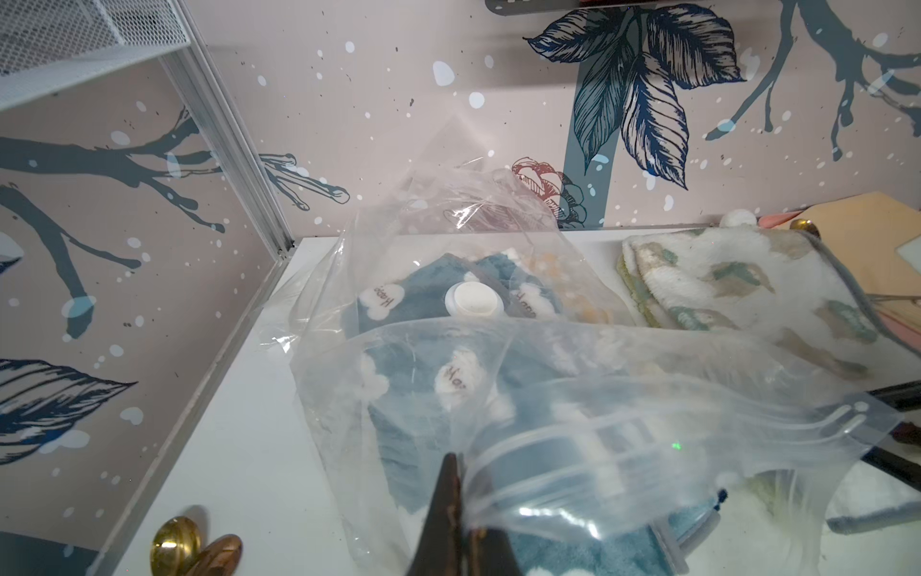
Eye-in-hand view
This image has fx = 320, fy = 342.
Left or right: which way must the jaws travel to line up with the cloth located at [436, 279]?

left

What's the distance to the cloth located at [436, 279] from the camera position?

39.4 cm

